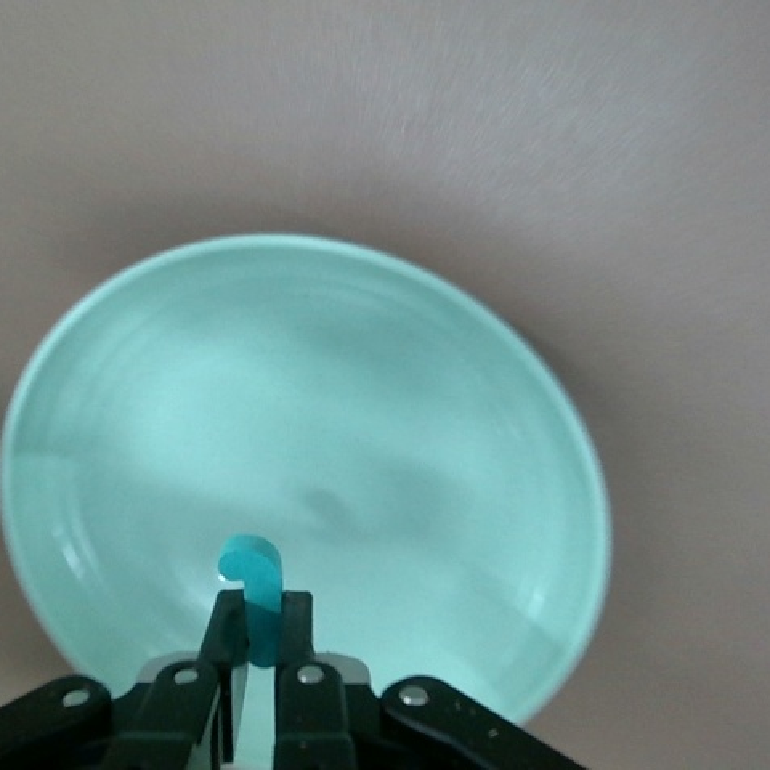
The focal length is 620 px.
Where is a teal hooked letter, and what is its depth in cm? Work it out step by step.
Location: (254, 581)
Edge pixels: (247, 535), (257, 666)
Span in the image = sqrt((257 - 247)^2 + (666 - 535)^2) = 131 px
Actual span ≈ 3.2 cm
Depth = focal length * actual span / span in the image = 620 * 3.2 / 131 = 15.1 cm
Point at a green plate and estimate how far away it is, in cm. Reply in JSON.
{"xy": [167, 368], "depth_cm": 20.7}
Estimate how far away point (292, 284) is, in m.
0.18
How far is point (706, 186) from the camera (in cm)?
16.9
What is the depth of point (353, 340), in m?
0.19
